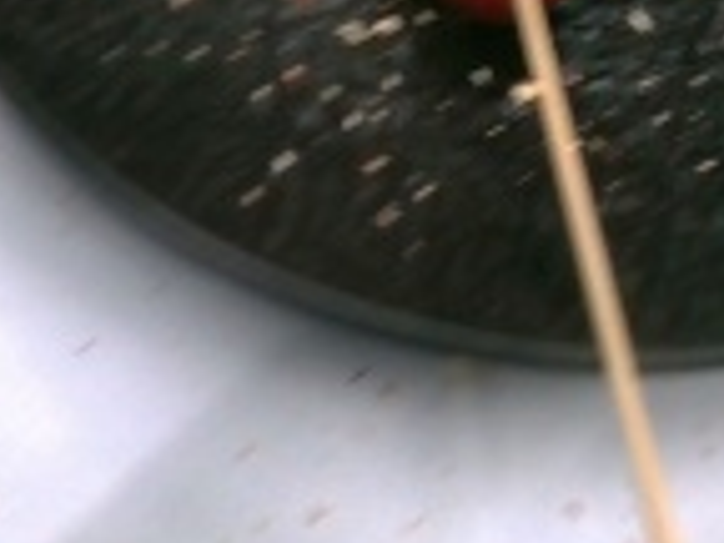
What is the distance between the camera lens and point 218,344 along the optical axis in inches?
6.33

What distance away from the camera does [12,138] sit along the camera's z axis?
0.171m

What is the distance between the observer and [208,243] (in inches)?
5.61

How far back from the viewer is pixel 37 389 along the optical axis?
15.2 centimetres

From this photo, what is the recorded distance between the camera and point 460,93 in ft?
0.579

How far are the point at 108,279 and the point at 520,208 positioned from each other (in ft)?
0.204

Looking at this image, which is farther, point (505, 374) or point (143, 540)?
point (505, 374)

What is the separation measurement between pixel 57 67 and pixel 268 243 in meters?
0.041

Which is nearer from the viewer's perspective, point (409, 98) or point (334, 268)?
point (334, 268)

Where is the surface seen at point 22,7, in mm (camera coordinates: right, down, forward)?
(-51, -39, 158)

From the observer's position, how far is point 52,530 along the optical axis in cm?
14.4

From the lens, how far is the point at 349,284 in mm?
144

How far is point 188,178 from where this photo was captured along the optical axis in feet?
0.489

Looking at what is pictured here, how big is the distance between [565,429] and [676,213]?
1.41 inches

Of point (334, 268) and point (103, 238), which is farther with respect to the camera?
point (103, 238)

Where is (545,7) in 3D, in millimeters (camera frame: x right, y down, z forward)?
(30, -44, 189)

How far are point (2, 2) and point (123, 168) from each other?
0.113 feet

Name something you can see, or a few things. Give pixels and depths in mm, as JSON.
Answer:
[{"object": "wooden skewer", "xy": [605, 314], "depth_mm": 148}]
